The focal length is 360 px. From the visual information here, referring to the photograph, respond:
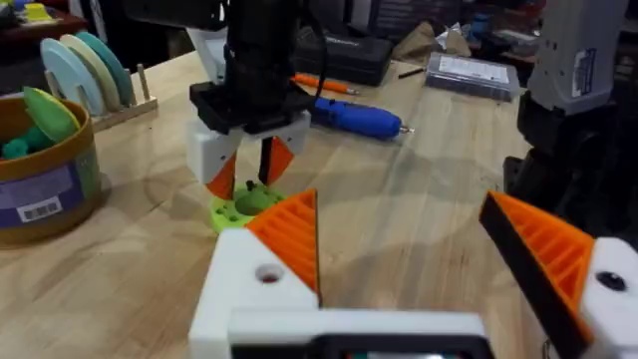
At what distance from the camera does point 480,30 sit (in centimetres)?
146.0

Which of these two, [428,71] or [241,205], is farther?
[428,71]

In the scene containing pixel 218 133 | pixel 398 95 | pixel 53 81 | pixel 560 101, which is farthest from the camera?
pixel 398 95

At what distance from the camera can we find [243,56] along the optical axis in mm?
283

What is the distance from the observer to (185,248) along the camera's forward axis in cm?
36.9

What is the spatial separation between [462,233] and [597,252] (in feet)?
0.861

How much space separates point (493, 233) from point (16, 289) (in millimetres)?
381

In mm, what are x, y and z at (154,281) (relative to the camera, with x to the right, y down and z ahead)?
(-149, 91, 334)

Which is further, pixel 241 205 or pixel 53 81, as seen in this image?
pixel 53 81

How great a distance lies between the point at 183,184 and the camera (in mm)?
453

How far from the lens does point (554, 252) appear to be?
0.172 metres

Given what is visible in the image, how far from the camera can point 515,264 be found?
17.2 cm

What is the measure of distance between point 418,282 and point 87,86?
502 mm

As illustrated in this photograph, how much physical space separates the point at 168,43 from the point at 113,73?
197.2 centimetres

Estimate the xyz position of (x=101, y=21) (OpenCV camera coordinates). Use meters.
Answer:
(-1.317, -0.990, 2.222)

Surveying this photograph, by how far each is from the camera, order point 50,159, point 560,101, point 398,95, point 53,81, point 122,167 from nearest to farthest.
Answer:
point 50,159, point 560,101, point 122,167, point 53,81, point 398,95

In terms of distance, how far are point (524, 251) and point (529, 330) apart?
0.209 m

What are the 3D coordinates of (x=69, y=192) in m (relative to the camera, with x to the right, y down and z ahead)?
(-0.239, 0.010, 0.351)

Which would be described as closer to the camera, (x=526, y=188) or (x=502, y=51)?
(x=526, y=188)

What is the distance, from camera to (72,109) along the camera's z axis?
398 mm

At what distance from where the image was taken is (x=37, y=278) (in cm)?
32.6

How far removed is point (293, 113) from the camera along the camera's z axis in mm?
337

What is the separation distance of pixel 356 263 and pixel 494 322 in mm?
136
